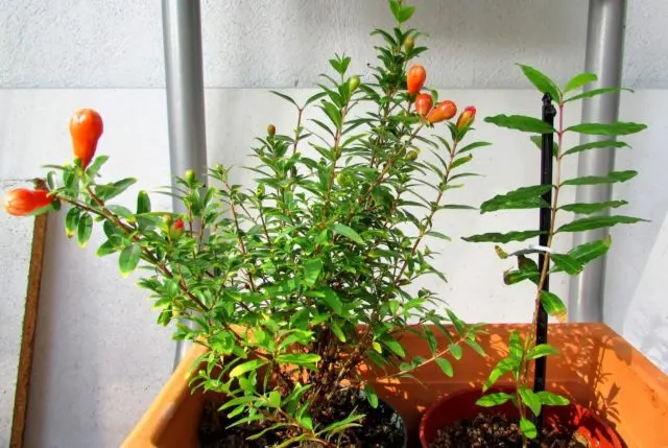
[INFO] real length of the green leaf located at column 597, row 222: 0.05 meters.
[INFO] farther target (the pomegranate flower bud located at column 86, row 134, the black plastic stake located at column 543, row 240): The black plastic stake.
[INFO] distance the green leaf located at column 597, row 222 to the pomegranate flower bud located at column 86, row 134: 0.29 meters.
